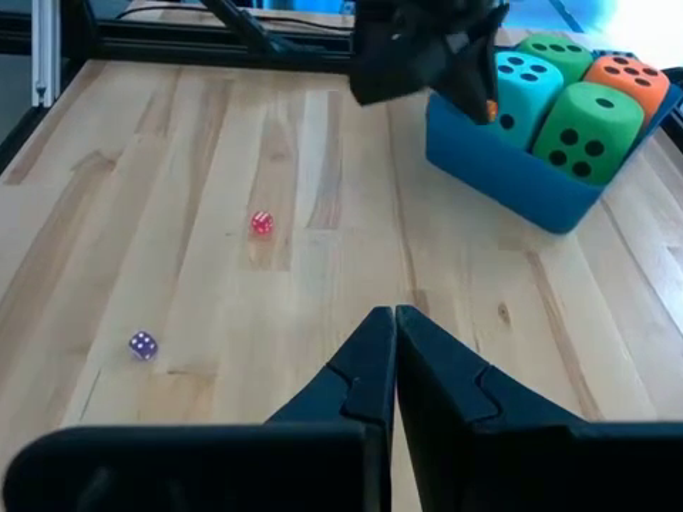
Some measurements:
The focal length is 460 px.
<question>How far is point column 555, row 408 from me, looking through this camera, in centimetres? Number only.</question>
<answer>6</answer>
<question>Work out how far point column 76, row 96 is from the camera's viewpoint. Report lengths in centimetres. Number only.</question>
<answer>53</answer>
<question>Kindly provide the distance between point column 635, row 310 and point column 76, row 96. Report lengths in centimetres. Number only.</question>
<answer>61</answer>
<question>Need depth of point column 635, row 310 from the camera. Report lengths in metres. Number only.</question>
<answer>0.37</answer>
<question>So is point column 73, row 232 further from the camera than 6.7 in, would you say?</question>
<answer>Yep.</answer>
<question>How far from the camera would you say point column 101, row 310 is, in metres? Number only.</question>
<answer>0.35</answer>
